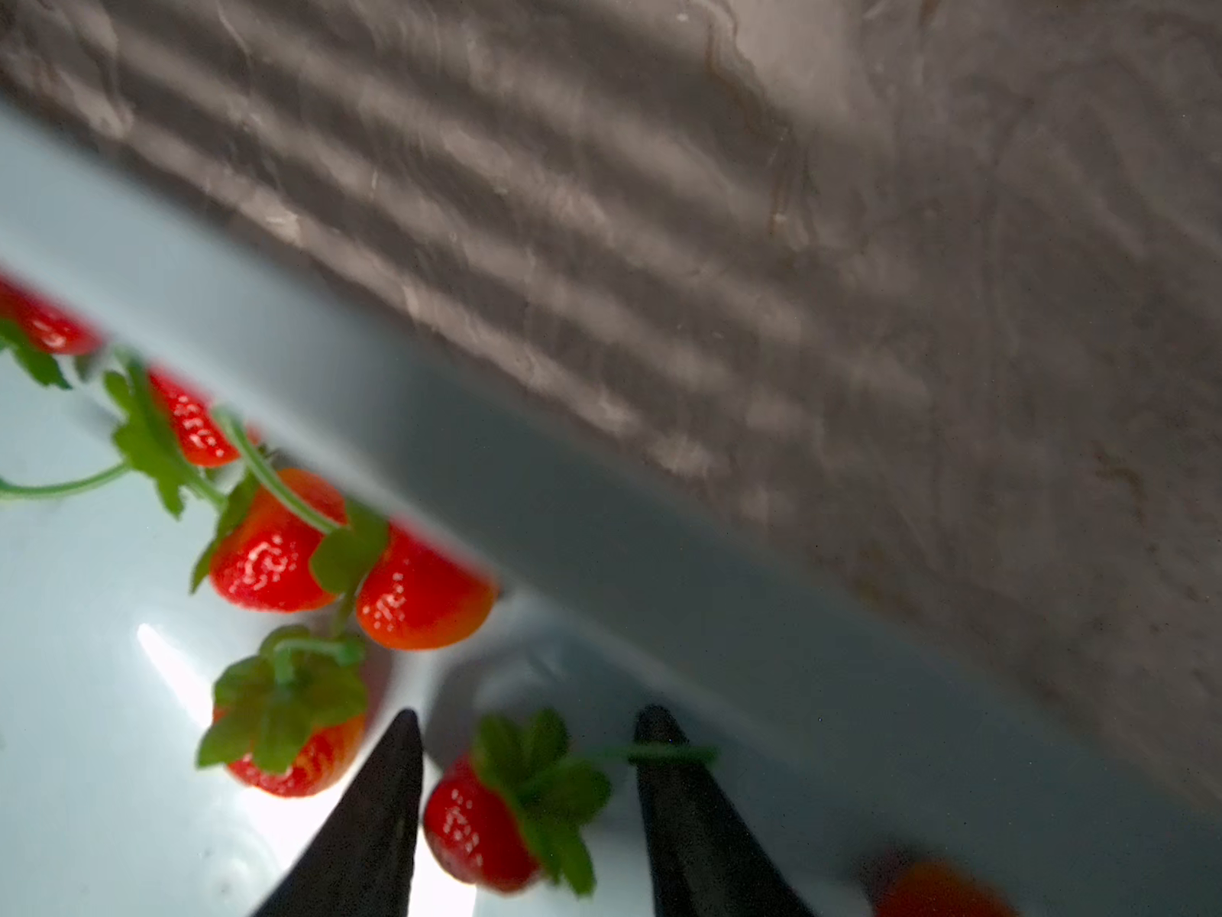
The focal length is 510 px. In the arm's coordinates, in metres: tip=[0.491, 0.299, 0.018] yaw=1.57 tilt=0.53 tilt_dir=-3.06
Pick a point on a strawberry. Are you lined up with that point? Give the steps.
Strawberry: at (425, 603)
Going straight down, the gripper lands at: (539, 745)
Offset right in the image ≈ -0.019 m
Offset up in the image ≈ 0.027 m
Image right, in the arm's axes = (cos(yaw), sin(yaw)) = (cos(1.57), sin(1.57)) = (0.001, 1.000)
Image up, in the arm's axes = (-sin(yaw), cos(yaw)) = (-1.000, 0.001)
Move = offset right * image right + offset up * image up = -0.019 * (0.001, 1.000) + 0.027 * (-1.000, 0.001) = (-0.027, -0.019) m
Goal = tip + move = (0.491, 0.299) + (-0.027, -0.019) = (0.464, 0.280) m
Length of the move = sqrt((-0.027)^2 + (-0.019)^2) = 0.033 m
Lined up (within 0.02 m)? 0.033 >= 0.02, so no
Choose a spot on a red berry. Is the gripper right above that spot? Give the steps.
Red berry: at (470, 826)
Going straight down, the gripper lands at: (539, 745)
Offset right in the image ≈ -0.012 m
Offset up in the image ≈ -0.009 m
Image right, in the arm's axes = (cos(yaw), sin(yaw)) = (cos(1.57), sin(1.57)) = (0.001, 1.000)
Image up, in the arm's axes = (-sin(yaw), cos(yaw)) = (-1.000, 0.001)
Move = offset right * image right + offset up * image up = -0.012 * (0.001, 1.000) + (-0.009) * (-1.000, 0.001) = (0.009, -0.012) m
Goal = tip + move = (0.491, 0.299) + (0.009, -0.012) = (0.500, 0.287) m
Length of the move = sqrt(0.009^2 + (-0.012)^2) = 0.015 m
Lined up (within 0.02 m)? 0.015 < 0.02, so yes
